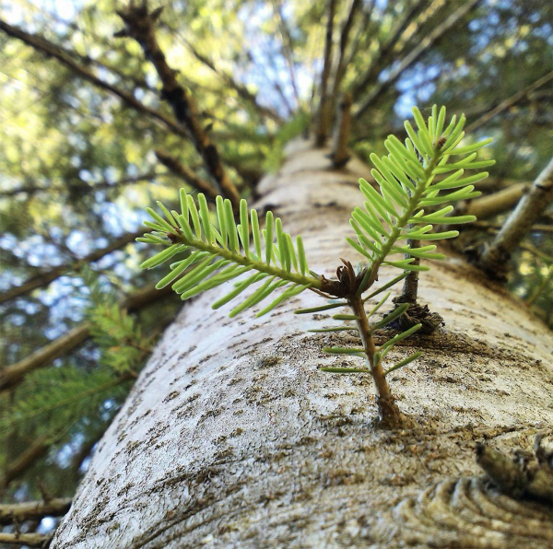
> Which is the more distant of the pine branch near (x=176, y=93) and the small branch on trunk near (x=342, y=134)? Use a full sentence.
Of the pine branch near (x=176, y=93) and the small branch on trunk near (x=342, y=134), the more distant from the viewpoint is the small branch on trunk.
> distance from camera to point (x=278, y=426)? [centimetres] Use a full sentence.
From the lens, point (x=278, y=426) is about 28.7 cm away.
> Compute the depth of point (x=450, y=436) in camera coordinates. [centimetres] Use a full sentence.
The camera is separated from point (x=450, y=436) by 27.5 cm.
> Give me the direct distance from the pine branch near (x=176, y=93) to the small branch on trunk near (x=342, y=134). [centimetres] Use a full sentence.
The vector from the pine branch near (x=176, y=93) to the small branch on trunk near (x=342, y=134) has a length of 29.4 cm.
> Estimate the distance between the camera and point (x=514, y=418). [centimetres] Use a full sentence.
The picture puts point (x=514, y=418) at a depth of 29.1 cm.
